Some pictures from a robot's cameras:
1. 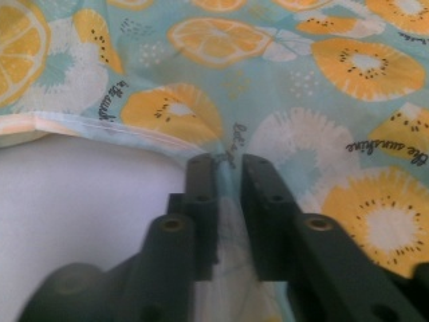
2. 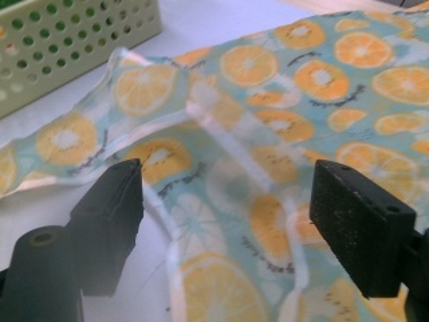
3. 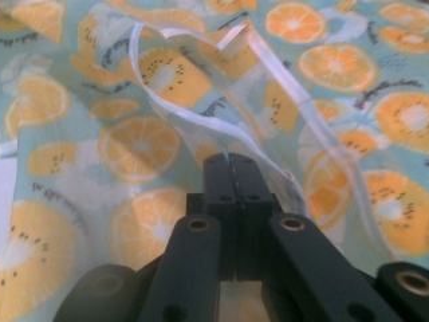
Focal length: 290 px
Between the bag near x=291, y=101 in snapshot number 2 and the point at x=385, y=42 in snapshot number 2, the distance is 11.4 centimetres.
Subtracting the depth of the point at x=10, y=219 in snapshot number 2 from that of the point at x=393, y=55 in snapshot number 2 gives 7.0 centimetres.
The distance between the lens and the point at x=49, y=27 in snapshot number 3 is 17.4 centimetres.
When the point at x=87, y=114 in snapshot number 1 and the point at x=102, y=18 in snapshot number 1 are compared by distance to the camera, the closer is the point at x=87, y=114 in snapshot number 1.
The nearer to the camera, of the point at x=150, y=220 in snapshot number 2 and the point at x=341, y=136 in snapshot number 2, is the point at x=150, y=220 in snapshot number 2.
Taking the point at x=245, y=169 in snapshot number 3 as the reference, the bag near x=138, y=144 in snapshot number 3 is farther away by 6.7 centimetres.
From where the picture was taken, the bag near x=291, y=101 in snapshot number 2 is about 23.6 centimetres away.
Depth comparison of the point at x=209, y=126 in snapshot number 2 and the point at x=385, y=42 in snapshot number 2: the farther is the point at x=385, y=42 in snapshot number 2.
